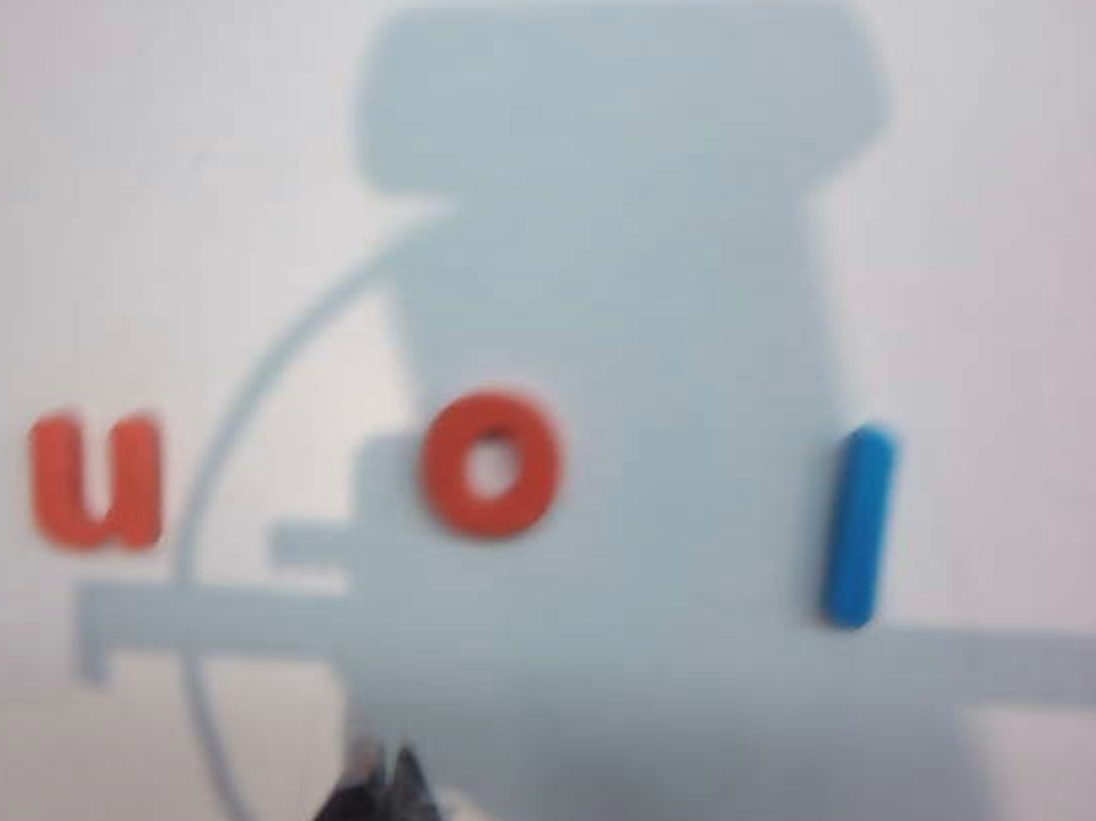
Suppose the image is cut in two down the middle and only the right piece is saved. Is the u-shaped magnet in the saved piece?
no
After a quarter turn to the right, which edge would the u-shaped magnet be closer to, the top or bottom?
top
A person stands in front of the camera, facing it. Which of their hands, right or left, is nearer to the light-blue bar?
left
